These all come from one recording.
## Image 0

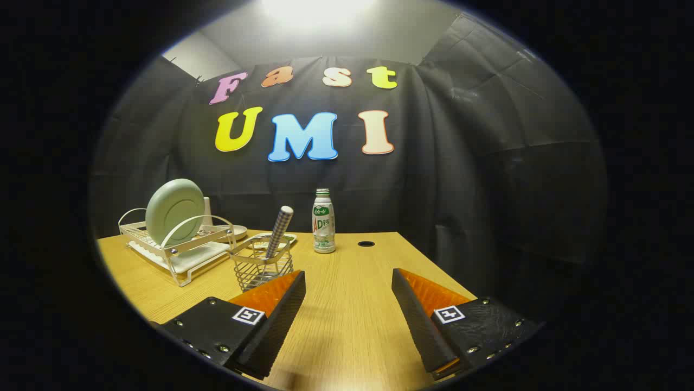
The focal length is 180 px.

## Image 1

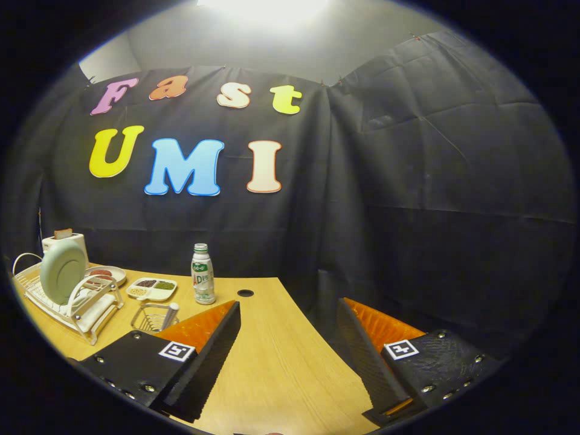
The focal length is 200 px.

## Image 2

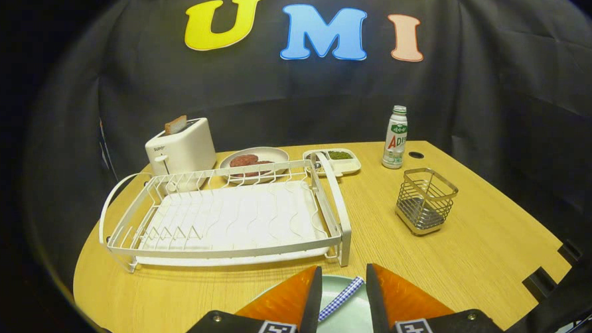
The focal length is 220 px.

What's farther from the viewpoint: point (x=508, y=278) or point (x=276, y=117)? point (x=276, y=117)
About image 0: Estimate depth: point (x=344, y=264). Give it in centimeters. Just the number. 39.9
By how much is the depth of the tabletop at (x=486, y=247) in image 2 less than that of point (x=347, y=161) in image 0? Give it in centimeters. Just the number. 59.6
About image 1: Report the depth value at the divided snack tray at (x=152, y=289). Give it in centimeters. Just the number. 47.5
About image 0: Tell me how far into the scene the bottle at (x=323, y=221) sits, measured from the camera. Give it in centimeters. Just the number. 45.8
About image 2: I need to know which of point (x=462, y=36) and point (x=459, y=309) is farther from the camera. point (x=462, y=36)
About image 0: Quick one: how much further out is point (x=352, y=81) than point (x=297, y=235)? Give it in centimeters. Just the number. 20.7
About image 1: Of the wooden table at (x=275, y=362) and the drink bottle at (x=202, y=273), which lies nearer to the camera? wooden table
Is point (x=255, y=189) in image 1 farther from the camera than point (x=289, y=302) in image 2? Yes
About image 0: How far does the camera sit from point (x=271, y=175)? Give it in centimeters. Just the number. 79.6
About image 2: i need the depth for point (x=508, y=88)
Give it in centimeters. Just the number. 53.1
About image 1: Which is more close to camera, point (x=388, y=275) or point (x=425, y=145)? point (x=425, y=145)
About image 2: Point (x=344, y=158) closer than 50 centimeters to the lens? No
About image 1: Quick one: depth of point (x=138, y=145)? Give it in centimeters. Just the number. 67.8
